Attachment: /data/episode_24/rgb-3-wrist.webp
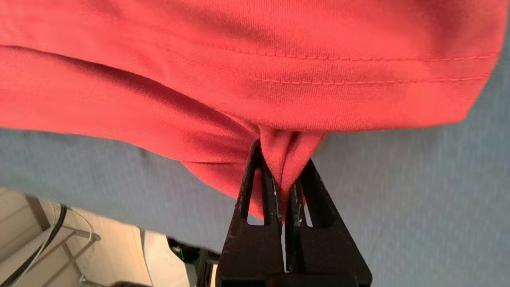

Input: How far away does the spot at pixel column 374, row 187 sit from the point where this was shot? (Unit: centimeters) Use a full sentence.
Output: The range from the camera to the spot at pixel column 374, row 187 is 12.8 cm.
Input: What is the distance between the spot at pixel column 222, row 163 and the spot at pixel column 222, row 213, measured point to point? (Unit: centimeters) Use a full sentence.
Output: From the spot at pixel column 222, row 163 to the spot at pixel column 222, row 213 it is 5.6 cm.
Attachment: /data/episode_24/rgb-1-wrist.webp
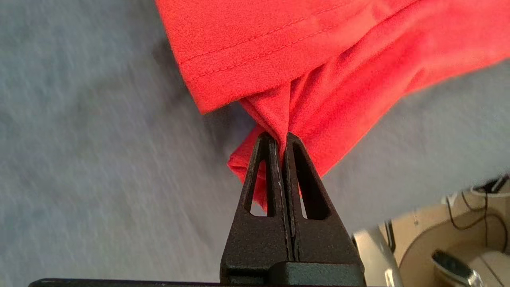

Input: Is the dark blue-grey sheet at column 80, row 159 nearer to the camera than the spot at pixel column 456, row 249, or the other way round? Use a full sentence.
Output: Of the dark blue-grey sheet at column 80, row 159 and the spot at pixel column 456, row 249, the one nearer the lens is the dark blue-grey sheet at column 80, row 159.
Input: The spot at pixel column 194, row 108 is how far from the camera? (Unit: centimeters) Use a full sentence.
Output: The spot at pixel column 194, row 108 appears at a camera distance of 13.7 cm.
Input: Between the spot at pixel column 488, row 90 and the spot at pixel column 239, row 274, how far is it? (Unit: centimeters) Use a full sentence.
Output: distance from the spot at pixel column 239, row 274 to the spot at pixel column 488, row 90 is roughly 27.2 cm
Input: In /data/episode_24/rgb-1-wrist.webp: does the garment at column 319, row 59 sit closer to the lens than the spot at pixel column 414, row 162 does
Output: Yes.
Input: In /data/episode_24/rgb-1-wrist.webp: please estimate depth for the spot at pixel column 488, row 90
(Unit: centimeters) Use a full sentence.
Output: The z-distance from the camera to the spot at pixel column 488, row 90 is 22.3 cm.
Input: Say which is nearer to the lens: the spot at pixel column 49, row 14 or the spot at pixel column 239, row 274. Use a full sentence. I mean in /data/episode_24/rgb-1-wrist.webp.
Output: Looking at the spot at pixel column 49, row 14 and the spot at pixel column 239, row 274, the camera sits closer to the spot at pixel column 239, row 274.
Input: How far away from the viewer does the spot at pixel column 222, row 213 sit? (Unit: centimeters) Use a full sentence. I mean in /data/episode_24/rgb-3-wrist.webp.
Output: The distance between the lens and the spot at pixel column 222, row 213 is 17.5 cm.
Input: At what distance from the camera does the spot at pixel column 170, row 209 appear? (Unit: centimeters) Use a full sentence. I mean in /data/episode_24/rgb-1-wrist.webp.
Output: Relative to the camera, the spot at pixel column 170, row 209 sits at a depth of 14.3 cm.
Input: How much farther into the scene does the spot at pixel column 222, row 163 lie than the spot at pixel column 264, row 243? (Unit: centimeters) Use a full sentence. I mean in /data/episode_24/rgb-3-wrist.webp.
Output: From the camera, the spot at pixel column 222, row 163 is more distant than the spot at pixel column 264, row 243 by 5.8 cm.
